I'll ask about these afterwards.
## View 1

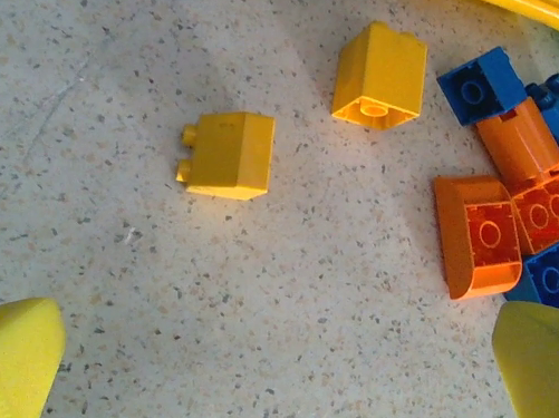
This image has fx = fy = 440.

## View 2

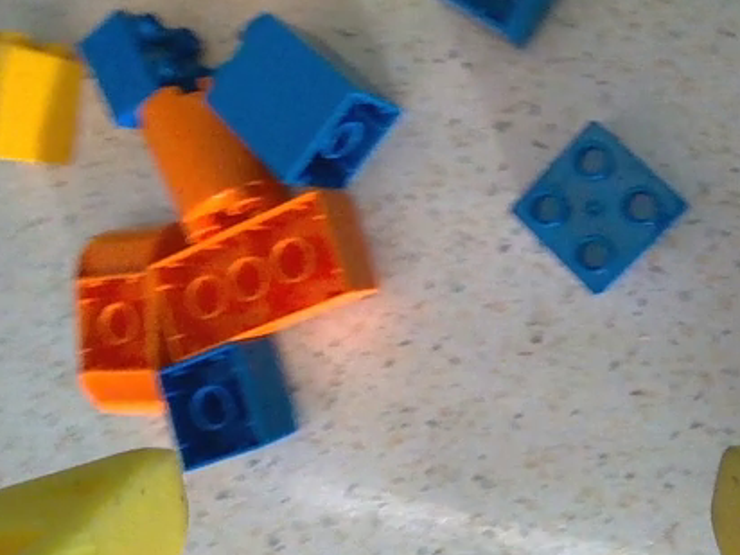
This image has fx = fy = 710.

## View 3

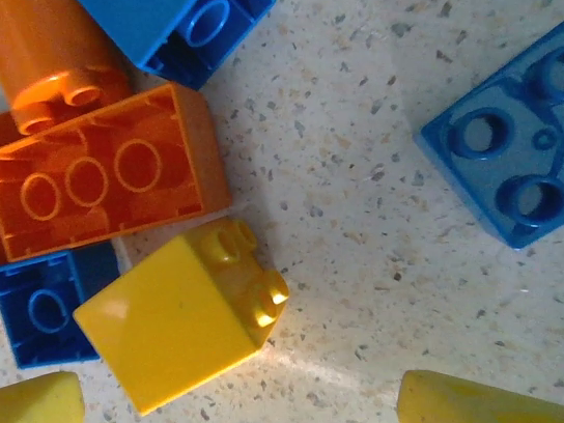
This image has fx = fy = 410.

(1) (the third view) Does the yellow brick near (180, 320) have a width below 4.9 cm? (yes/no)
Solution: Yes
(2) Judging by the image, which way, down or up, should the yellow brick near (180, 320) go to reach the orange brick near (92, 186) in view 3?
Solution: up
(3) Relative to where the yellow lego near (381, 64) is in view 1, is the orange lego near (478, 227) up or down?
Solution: down
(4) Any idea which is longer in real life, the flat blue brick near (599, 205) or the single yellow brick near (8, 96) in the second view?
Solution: single yellow brick
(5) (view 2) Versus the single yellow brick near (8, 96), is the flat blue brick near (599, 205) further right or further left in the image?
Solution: right
